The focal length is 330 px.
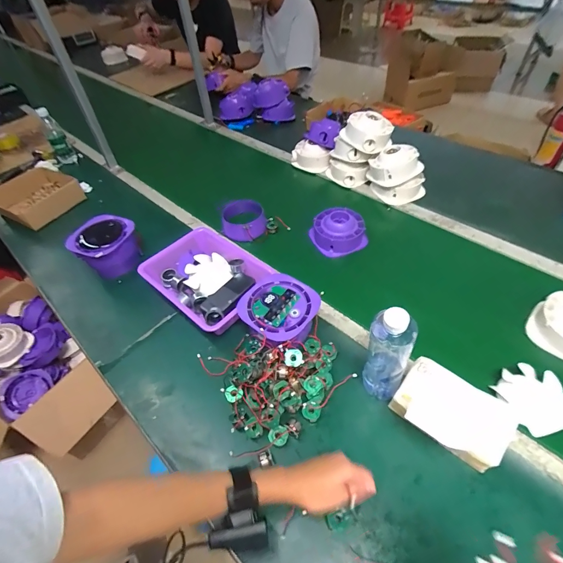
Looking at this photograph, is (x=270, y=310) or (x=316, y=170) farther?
(x=316, y=170)

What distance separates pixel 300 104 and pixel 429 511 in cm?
146.9

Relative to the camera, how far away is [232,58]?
1.71 m

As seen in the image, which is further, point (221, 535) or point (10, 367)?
point (10, 367)

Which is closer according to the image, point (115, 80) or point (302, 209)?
point (302, 209)

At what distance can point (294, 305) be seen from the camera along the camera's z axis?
0.63 meters

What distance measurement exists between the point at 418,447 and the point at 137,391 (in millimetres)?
530

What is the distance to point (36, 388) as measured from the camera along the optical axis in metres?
1.13

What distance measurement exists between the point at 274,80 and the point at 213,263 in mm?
928

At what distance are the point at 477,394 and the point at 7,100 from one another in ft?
8.09

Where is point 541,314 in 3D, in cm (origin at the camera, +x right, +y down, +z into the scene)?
(52.7, 6.7, 66.6)

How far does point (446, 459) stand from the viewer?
53.0 cm

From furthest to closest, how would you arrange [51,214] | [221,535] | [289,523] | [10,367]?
[10,367], [51,214], [289,523], [221,535]

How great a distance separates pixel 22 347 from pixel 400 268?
131.2 cm

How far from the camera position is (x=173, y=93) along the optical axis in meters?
1.68

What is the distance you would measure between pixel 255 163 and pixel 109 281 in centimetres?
74.7

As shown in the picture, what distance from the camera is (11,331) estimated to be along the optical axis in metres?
1.17

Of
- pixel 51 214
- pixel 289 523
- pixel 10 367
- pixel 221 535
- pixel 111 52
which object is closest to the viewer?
pixel 221 535

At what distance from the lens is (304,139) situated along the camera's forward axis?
1110 mm

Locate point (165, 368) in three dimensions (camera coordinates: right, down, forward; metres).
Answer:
(-0.241, 0.181, 0.679)

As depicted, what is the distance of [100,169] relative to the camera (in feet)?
4.10

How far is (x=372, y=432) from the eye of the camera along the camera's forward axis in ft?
1.87

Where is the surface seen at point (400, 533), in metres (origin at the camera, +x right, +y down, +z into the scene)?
(0.172, 0.365, 0.473)
